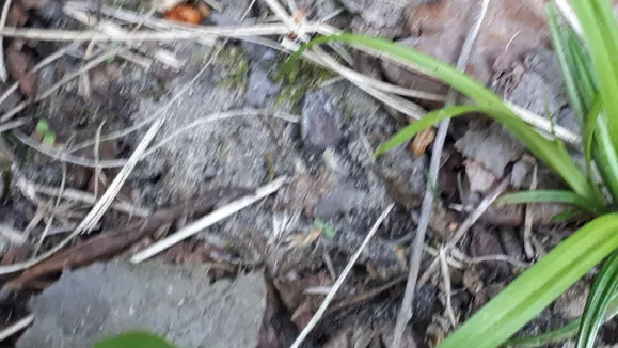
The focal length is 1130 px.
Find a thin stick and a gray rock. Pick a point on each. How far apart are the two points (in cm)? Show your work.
Thin stick: pixel (421, 244), depth ≈ 30.2 cm
Gray rock: pixel (129, 312), depth ≈ 29.0 cm
Difference in the image plane ≈ 7.7 cm
Depth difference = 30.2 - 29.0 = 1.2 cm
Straight-line distance = sqrt(difference in the image plane^2 + depth difference^2) = sqrt(7.7^2 + 1.2^2) = 7.8 cm
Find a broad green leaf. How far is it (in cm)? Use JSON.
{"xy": [589, 11], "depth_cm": 29.2}
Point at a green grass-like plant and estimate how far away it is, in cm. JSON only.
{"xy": [601, 172], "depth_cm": 29.7}
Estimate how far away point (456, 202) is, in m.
0.311
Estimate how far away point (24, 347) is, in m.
0.288
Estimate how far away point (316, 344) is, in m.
0.299
